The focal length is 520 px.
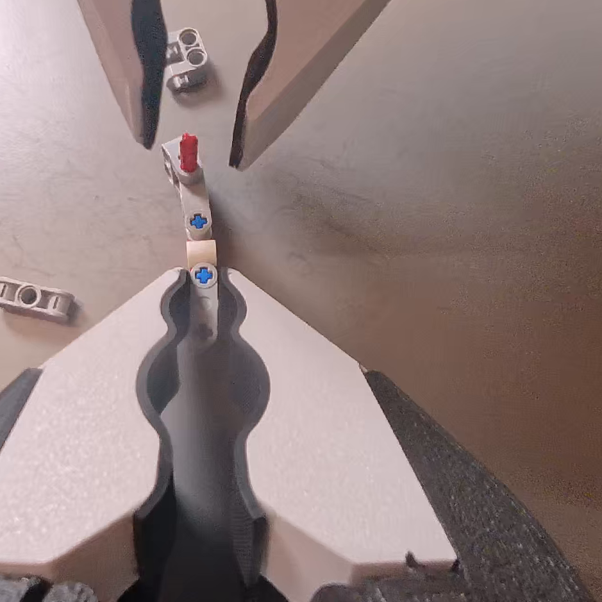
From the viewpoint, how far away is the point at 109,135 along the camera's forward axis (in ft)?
0.535

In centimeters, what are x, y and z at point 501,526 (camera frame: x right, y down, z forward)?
(2.5, 3.0, 7.4)

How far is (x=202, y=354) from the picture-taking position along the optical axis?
147 millimetres

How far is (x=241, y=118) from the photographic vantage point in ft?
0.388

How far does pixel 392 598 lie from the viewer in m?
0.062

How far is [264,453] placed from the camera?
7.8 centimetres

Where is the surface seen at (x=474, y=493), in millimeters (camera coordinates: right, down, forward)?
(23, 27, 78)

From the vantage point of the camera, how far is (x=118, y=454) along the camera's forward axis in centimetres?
7.4

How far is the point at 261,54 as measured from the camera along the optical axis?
0.359 feet

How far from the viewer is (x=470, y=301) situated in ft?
0.547

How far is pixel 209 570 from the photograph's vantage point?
0.432ft

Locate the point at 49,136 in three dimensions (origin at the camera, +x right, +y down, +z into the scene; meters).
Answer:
(-0.084, -0.054, 0.159)
